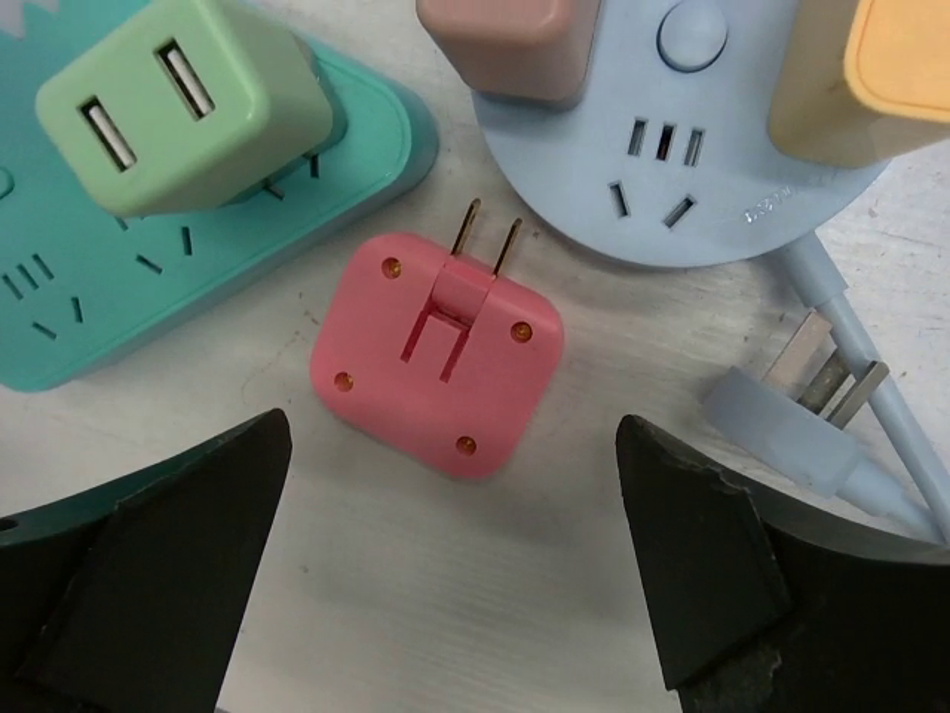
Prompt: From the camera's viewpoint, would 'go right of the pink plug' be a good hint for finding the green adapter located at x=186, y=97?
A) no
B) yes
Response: A) no

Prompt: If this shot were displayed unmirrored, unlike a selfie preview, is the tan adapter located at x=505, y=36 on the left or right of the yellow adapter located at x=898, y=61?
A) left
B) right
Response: A) left

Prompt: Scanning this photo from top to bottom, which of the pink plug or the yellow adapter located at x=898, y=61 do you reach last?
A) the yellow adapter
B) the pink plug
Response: B) the pink plug

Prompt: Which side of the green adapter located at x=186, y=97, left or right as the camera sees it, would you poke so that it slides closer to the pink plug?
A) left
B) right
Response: A) left

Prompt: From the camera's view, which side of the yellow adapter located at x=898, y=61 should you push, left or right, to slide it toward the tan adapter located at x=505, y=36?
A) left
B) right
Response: B) right

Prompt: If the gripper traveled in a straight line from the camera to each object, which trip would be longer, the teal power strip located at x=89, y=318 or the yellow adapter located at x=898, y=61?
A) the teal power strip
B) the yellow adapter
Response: A) the teal power strip

